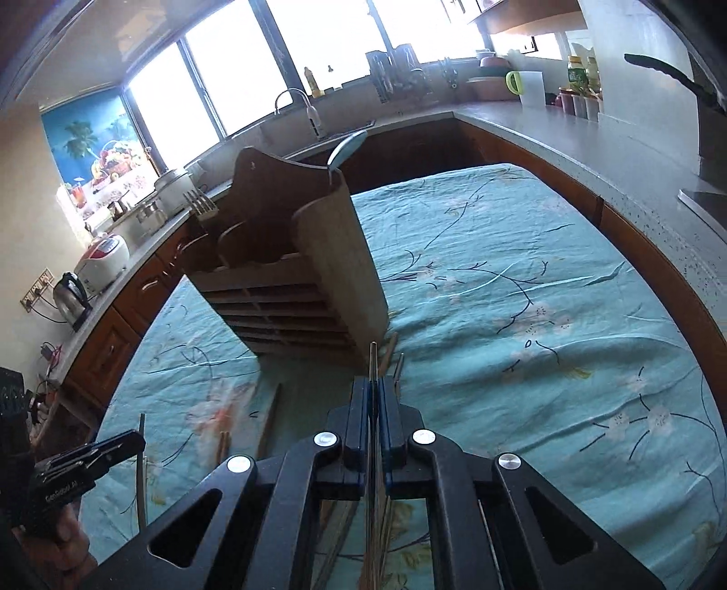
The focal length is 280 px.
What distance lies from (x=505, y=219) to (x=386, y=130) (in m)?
0.938

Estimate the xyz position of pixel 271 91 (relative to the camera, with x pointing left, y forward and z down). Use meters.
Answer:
(0.673, 1.385, -1.505)

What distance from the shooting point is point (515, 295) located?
22.9cm

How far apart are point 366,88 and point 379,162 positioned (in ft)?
2.089

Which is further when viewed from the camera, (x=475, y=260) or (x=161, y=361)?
(x=161, y=361)

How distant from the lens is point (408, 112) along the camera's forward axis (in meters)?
1.122

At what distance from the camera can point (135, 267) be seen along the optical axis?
912 millimetres

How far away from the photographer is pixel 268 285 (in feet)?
0.599

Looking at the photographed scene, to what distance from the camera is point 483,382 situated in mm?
185

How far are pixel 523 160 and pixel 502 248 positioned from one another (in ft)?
1.215

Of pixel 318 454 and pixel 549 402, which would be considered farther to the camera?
pixel 549 402

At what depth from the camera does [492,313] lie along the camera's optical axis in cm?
22.4

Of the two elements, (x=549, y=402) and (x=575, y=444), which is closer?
(x=575, y=444)

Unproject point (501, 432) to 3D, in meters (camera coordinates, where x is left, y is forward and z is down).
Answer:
(-0.086, 0.155, 0.079)

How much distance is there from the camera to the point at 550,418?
0.147 metres

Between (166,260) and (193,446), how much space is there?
1.266 meters

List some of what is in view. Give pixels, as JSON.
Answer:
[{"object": "thin metal chopstick", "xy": [373, 359]}]

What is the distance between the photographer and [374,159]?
1094 millimetres
